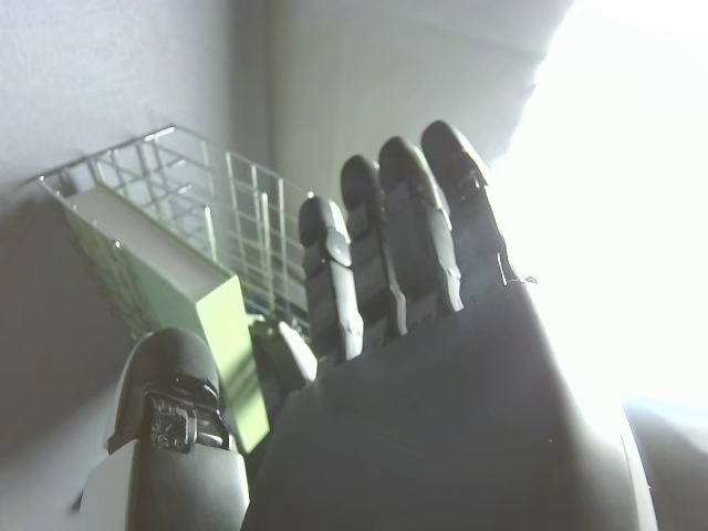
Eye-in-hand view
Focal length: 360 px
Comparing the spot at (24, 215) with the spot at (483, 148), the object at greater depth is the spot at (483, 148).
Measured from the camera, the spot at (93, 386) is 36.9 cm away.
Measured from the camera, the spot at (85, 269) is 30.5 cm away.
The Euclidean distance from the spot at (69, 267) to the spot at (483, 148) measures 39.4 cm.
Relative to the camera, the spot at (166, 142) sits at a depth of 31.7 cm.
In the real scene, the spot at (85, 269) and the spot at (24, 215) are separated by 6.8 cm, point to point.
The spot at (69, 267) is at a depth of 29.3 cm.
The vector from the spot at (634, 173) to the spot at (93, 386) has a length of 58.8 cm.
